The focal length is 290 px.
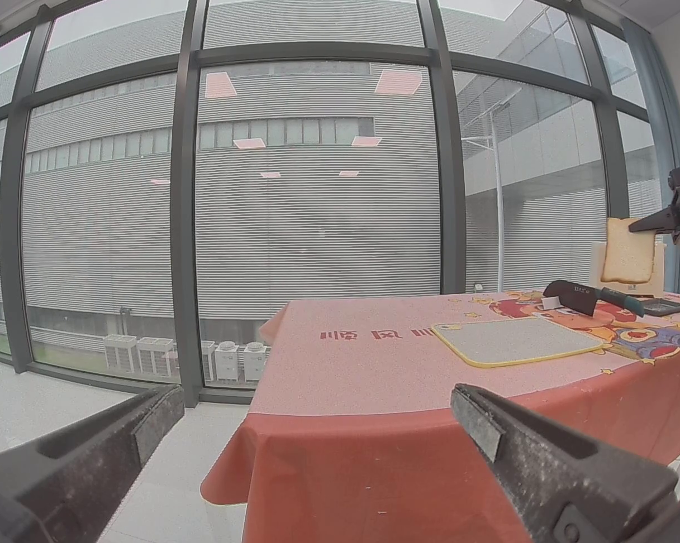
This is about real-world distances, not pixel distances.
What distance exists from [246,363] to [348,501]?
1.496 metres

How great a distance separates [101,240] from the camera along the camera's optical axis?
1433mm

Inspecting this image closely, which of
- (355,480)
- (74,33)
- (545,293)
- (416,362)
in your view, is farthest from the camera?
(74,33)

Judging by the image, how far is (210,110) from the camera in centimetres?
144.1

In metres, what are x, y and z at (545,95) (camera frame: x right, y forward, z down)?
(1.463, 1.593, -1.173)

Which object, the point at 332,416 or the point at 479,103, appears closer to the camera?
the point at 332,416

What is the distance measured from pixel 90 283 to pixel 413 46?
2.546 meters

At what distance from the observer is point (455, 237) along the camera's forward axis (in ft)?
4.949

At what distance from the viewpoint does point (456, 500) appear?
25.7cm

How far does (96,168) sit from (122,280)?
0.746m

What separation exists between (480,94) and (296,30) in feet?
3.951

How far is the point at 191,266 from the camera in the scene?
4.854ft

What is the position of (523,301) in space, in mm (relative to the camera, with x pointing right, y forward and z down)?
(512, 750, 88)

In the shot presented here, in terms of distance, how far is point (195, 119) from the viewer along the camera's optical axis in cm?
140.7

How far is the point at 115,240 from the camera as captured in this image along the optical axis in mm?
1443

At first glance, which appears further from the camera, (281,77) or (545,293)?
(281,77)

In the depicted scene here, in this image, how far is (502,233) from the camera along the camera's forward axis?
1.652 meters

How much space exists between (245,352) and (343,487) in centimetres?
148.4

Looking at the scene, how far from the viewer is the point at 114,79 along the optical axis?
4.118 feet

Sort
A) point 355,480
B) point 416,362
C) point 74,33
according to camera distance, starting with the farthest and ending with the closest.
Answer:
point 74,33 > point 416,362 > point 355,480

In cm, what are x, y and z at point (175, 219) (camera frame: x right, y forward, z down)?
(-85.1, 135.5, -26.4)

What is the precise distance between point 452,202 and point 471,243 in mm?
284

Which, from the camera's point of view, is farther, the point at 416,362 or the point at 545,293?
the point at 545,293
